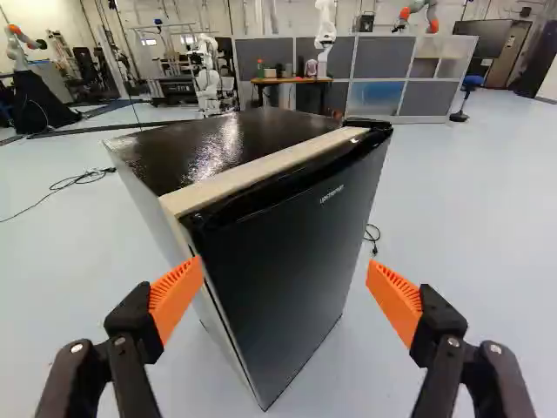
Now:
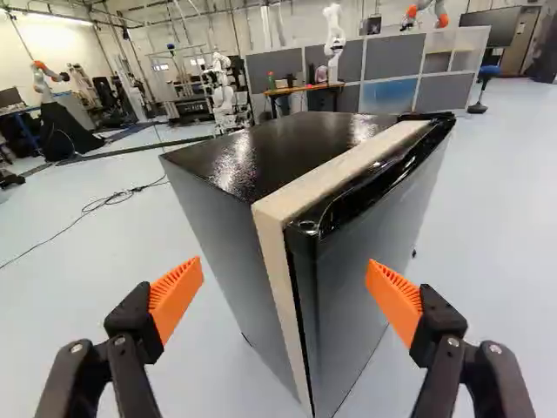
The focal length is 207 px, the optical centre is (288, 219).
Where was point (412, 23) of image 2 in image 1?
[403, 26]
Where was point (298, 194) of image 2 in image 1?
[204, 191]
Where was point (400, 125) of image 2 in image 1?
[339, 131]
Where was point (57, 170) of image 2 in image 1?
[27, 143]
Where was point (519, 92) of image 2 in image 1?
[501, 104]
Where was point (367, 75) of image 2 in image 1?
[356, 73]
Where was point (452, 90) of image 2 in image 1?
[436, 96]
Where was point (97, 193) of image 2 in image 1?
[66, 171]
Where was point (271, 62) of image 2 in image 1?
[261, 49]
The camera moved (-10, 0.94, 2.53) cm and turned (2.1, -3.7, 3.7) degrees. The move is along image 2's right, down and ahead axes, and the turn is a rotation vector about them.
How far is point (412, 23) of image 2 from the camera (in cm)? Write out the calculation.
Match in image 1: (403, 26)
Lens distortion: too large to triangulate
Estimated depth ≈ 290.0 cm
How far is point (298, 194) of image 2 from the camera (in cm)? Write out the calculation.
Match in image 1: (204, 191)
Lens distortion: small
Without the rotation = (204, 191) rotated by (-2.1, 3.7, -3.7) degrees = (218, 204)
Shift in x = 218 - 298 = -80 px
Pixels from centre = 218 - 288 = -70 px
Depth = (focal length · move right - pixels from centre · move ahead) / shift = (207 · (-10) - (-70) · 2.53) / (-80) = (-2070 - (-177.1)) / (-80) = -1892.9 / (-80) = 23.7 cm
